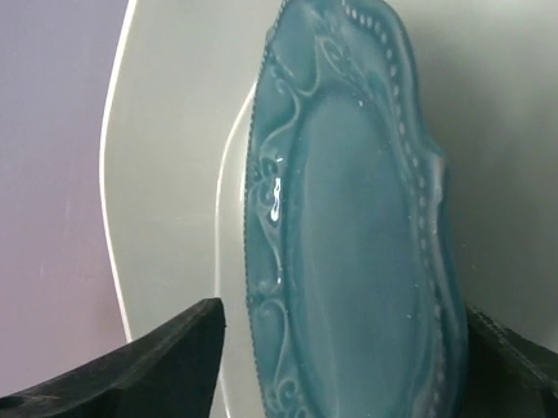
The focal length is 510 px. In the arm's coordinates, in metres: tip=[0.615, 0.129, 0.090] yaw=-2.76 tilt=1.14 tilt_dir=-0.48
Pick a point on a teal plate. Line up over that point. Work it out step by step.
Teal plate: pixel (355, 302)
Going straight down, the gripper lands at: (361, 305)
Offset right in the picture ≈ -0.004 m
Offset up in the picture ≈ 0.001 m
Picture right, in the arm's axes = (cos(yaw), sin(yaw)) = (cos(-2.76), sin(-2.76)) = (-0.928, -0.372)
Picture up, in the arm's axes = (-sin(yaw), cos(yaw)) = (0.372, -0.928)
Move = offset right × picture right + offset up × picture up = -0.004 × (-0.928, -0.372) + 0.001 × (0.372, -0.928) = (0.004, 0.001) m
New position = tip + move = (0.615, 0.129) + (0.004, 0.001) = (0.619, 0.130) m
Distance to move = √(0.004² + 0.001²) = 0.004 m
Lined up before moving (within 0.02 m)? 0.004 < 0.02, so yes
